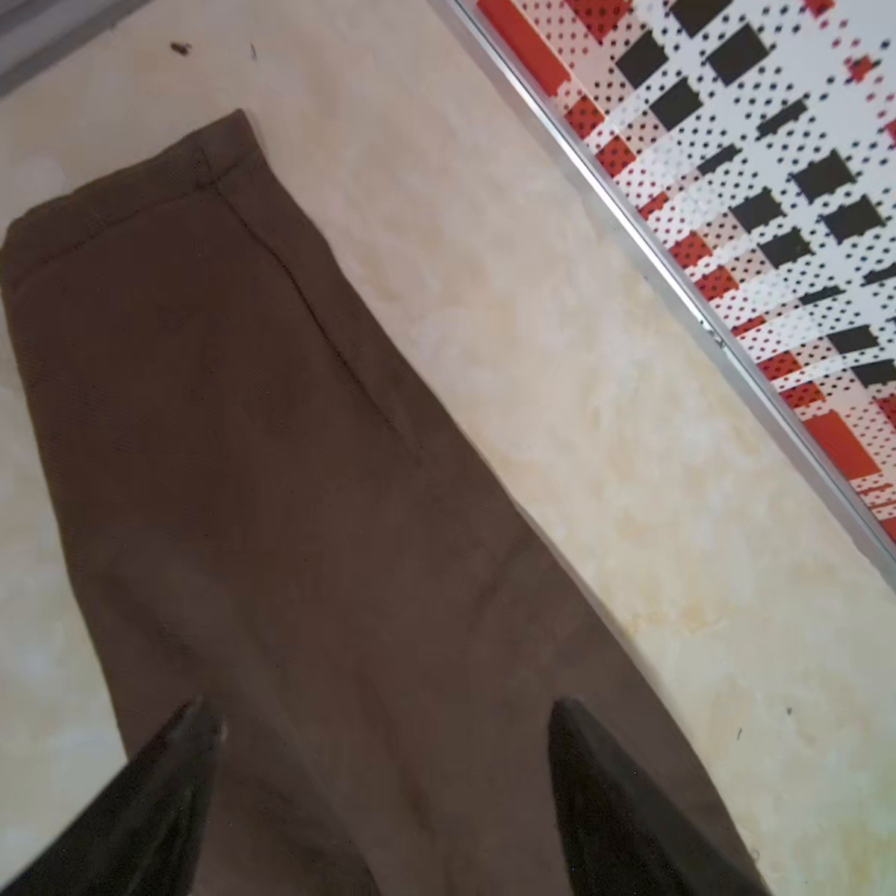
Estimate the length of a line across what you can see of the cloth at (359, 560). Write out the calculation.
Real span ≈ 16.7 cm
Edges: (108, 685), (503, 489)
Span in pixels = sqrt((503 - 108)^2 + (685 - 489)^2) = 441 px
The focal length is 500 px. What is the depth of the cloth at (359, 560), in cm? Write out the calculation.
Depth = focal length * real span / span in pixels = 500 * 16.7 / 441 = 18.9 cm
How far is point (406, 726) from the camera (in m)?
0.191
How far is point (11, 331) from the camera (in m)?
0.163
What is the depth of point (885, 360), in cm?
32.8
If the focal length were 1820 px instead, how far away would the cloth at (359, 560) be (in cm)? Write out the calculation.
Depth = focal length * real span / span in pixels = 1820 * 16.7 / 441 = 68.9 cm
